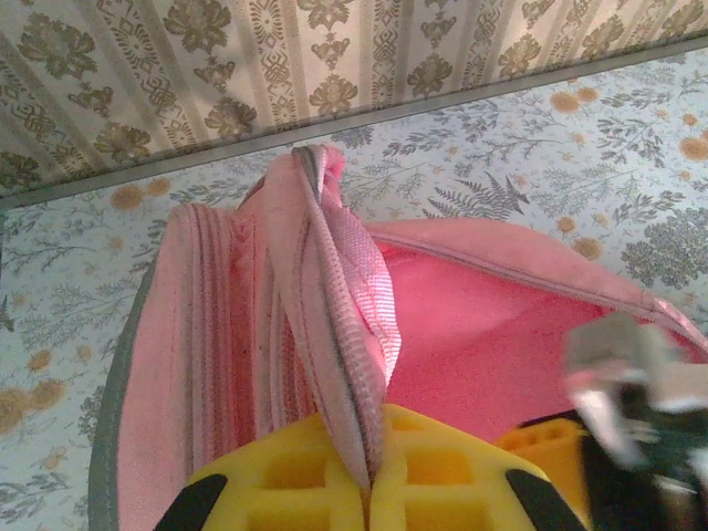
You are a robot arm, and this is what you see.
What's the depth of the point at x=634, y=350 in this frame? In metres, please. 0.134 m.
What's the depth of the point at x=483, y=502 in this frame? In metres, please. 0.058 m.
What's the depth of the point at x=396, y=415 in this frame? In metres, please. 0.083 m.
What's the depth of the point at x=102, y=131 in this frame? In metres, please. 0.529 m.
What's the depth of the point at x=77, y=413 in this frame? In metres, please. 0.427 m.
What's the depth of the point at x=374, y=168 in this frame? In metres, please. 0.564 m.
